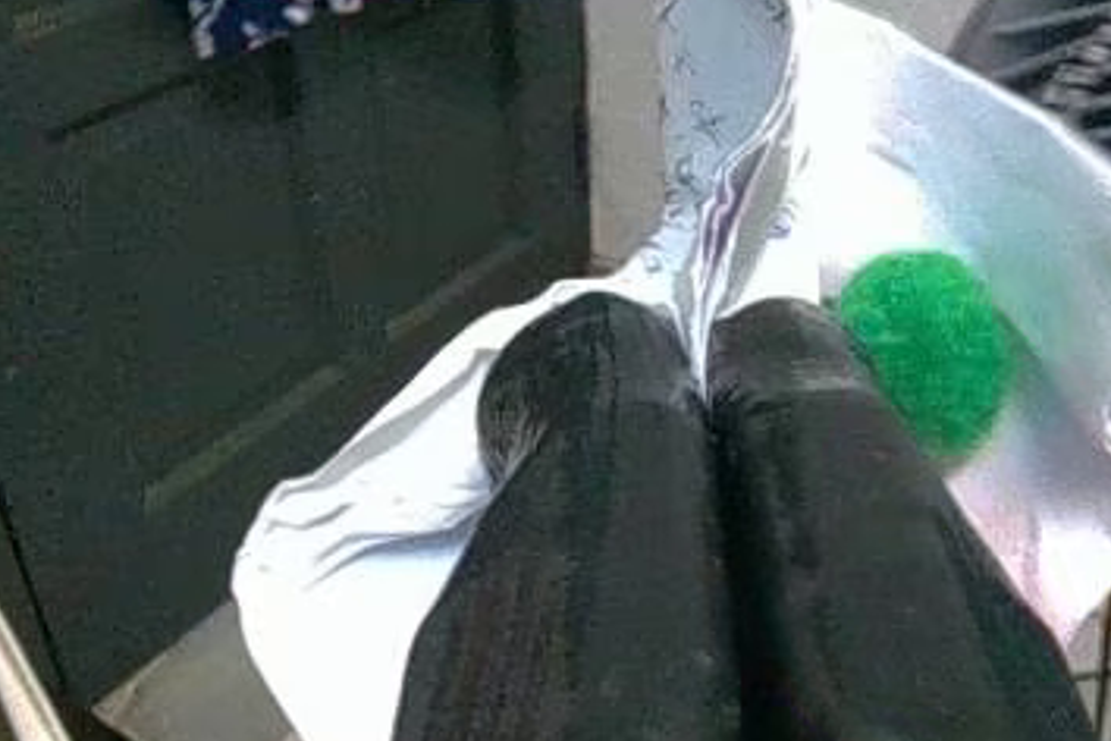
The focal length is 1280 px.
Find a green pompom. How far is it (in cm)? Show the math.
Position in the image: (921, 318)
Edge pixels: (882, 258), (991, 426)
Apparent span = √((991 − 882)² + (426 − 258)²) = 200 px
Actual span ≈ 1.9 cm
Distance = focal length × actual span ÷ apparent span = 1280 × 1.9 ÷ 200 = 12.2 cm
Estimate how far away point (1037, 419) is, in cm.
12.3
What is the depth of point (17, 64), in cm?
91.2
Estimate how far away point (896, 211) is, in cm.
12.5
